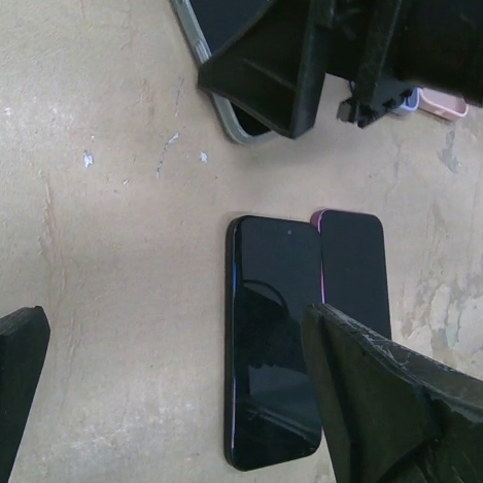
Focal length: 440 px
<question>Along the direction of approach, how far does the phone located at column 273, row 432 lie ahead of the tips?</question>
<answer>11 millimetres.</answer>
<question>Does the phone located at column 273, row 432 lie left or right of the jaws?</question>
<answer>Right.</answer>
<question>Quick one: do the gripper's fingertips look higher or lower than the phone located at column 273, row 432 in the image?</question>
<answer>Higher.</answer>
